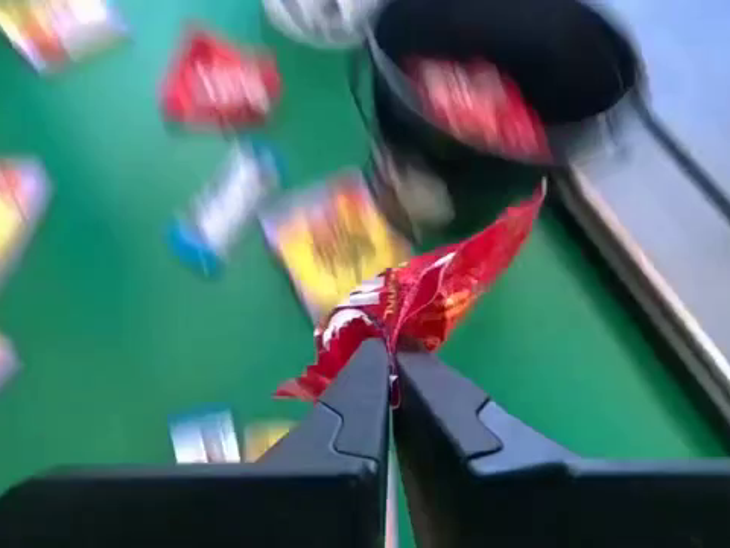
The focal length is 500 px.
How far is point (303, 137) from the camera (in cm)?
36.0
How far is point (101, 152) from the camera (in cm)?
33.3
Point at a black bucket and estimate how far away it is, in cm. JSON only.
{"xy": [548, 40], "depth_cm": 30.1}
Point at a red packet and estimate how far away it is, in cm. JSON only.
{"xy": [221, 92], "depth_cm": 35.4}
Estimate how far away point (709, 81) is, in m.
1.85
